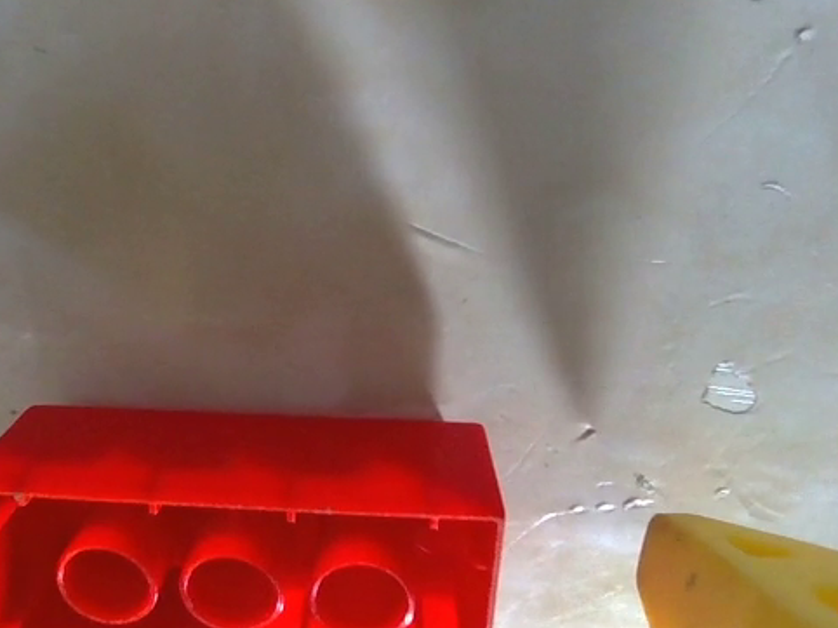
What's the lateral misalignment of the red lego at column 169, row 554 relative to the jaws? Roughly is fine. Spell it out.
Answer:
Two centimetres left
